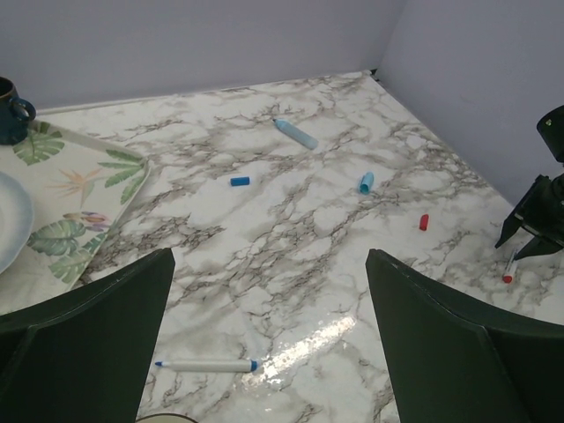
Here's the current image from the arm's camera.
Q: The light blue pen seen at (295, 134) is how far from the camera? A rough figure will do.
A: 26 inches
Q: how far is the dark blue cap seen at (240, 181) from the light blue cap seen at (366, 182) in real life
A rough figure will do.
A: 9 inches
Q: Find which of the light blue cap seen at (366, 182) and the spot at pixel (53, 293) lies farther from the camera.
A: The light blue cap seen at (366, 182)
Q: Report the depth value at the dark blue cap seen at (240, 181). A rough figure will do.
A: 22 inches
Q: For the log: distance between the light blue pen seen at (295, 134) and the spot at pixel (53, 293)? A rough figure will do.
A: 19 inches
